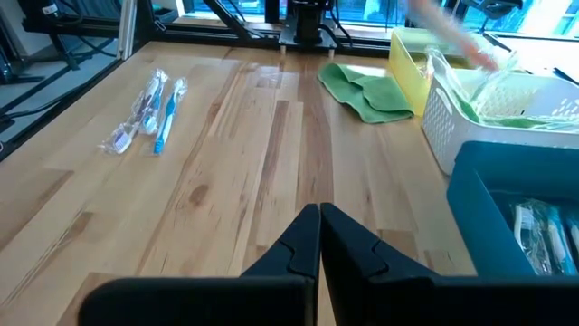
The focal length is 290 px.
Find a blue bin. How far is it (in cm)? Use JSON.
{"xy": [501, 171], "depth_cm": 33.8}
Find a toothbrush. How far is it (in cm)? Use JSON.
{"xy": [179, 89], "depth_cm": 48.2}
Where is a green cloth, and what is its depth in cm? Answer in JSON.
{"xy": [373, 94], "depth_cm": 50.6}
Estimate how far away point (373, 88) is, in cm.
51.9
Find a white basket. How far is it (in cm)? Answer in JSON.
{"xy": [531, 95], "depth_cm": 42.9}
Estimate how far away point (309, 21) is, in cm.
62.9
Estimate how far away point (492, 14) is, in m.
2.847
